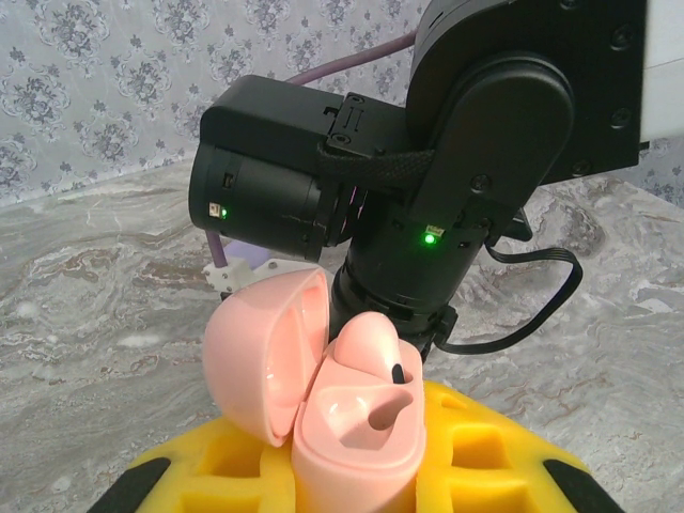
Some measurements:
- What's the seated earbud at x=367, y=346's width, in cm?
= 1.2
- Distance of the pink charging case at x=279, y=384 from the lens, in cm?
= 6.7
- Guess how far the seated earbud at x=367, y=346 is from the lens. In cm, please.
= 7.8
